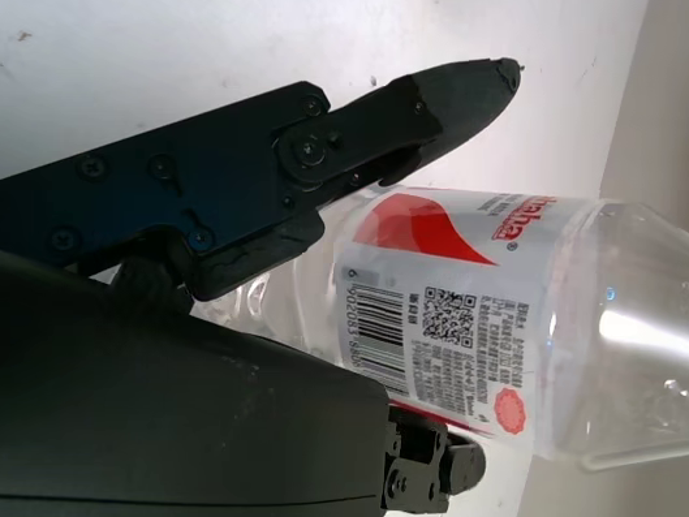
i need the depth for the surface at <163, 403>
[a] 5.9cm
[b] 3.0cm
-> a
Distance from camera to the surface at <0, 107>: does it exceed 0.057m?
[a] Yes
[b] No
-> a
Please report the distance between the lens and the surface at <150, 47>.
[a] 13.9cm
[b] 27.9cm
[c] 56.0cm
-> a
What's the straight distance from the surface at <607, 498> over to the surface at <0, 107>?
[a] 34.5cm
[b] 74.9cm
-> b
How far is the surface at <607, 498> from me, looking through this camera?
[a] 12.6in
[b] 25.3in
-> b
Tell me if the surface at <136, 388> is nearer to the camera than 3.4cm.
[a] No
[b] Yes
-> a
